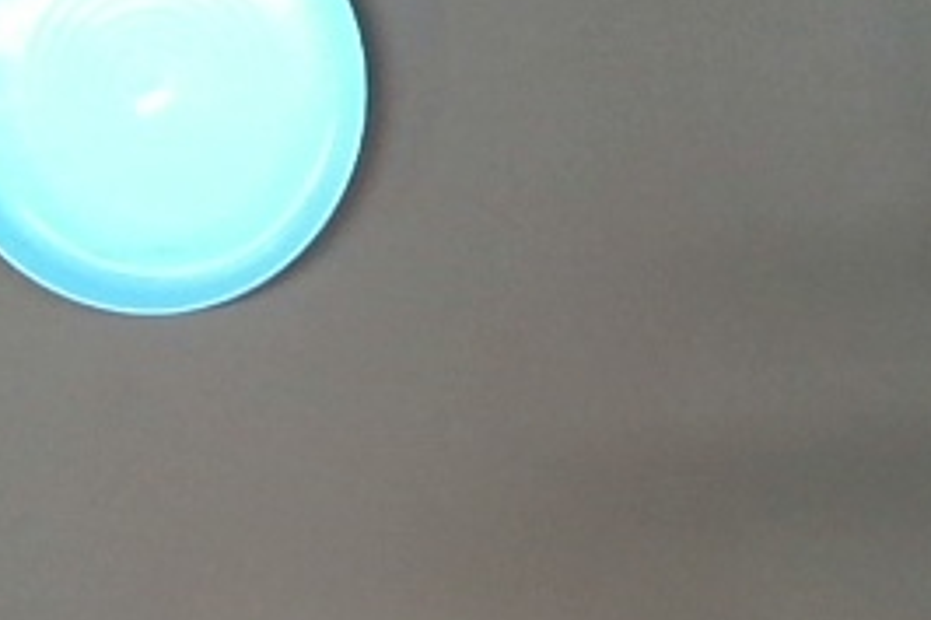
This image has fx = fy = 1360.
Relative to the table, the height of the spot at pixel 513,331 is 0 cm.
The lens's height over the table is 58 cm.
